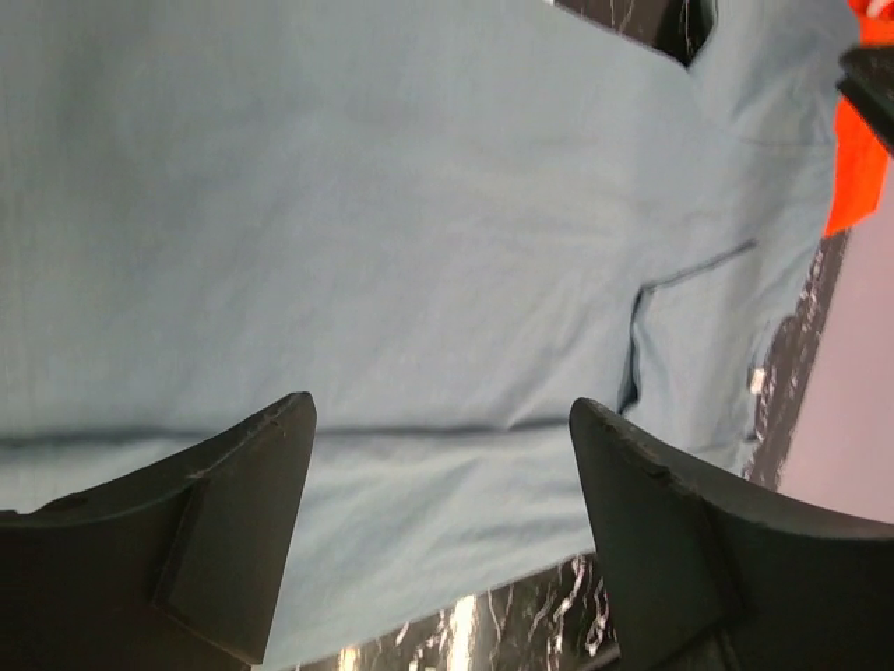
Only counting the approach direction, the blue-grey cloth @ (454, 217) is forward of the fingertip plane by sixteen centimetres.
